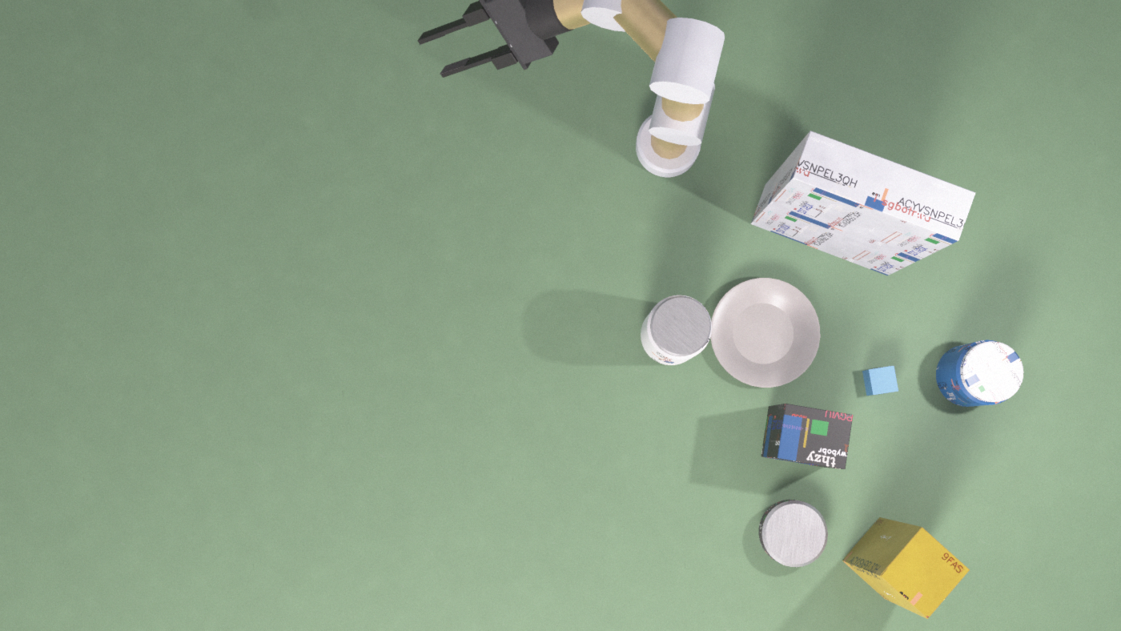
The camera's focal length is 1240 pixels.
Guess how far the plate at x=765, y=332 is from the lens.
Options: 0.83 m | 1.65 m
1.65 m
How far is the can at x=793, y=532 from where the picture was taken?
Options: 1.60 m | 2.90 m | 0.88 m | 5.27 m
1.60 m
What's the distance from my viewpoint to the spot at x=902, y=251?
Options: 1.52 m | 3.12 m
1.52 m
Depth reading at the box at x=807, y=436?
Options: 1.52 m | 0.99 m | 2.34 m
1.52 m
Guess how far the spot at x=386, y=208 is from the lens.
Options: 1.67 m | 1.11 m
1.67 m
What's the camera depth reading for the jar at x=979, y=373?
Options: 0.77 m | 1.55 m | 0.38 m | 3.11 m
1.55 m
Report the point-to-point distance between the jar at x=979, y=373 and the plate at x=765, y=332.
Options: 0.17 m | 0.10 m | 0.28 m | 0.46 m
0.28 m
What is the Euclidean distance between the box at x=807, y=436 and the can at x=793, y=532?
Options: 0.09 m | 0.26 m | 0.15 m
0.15 m
